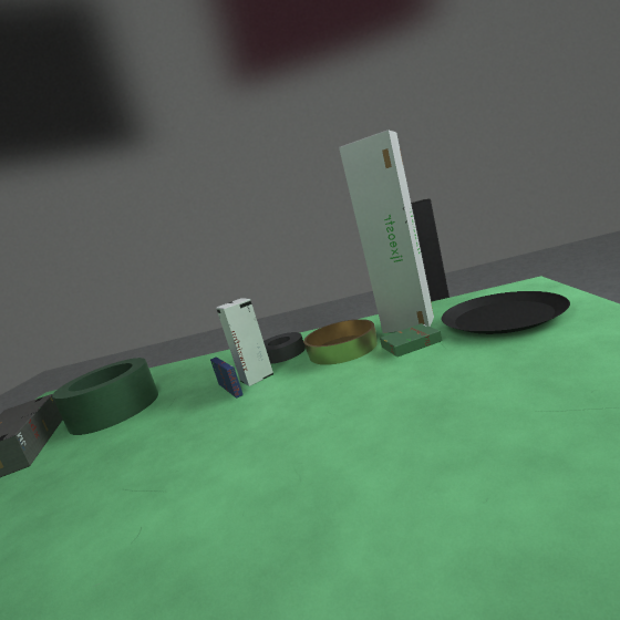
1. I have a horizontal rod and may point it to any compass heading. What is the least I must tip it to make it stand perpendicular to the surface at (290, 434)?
About 90°.
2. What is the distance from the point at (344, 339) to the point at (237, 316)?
About 0.15 m.
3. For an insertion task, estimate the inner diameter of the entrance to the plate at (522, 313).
About 0.13 m.
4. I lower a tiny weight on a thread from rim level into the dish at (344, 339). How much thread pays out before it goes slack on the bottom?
About 0.02 m.
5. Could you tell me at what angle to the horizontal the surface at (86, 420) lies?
About 90°.
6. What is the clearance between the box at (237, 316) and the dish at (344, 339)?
About 0.05 m.
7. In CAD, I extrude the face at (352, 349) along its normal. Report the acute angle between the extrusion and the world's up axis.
About 86°.
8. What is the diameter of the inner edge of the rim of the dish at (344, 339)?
About 0.08 m.
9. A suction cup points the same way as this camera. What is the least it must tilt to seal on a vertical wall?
About 13°.
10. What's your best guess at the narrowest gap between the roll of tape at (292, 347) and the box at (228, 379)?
About 0.06 m.
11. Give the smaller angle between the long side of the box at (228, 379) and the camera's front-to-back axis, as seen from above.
About 27°.
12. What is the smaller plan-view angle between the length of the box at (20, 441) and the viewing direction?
About 15°.
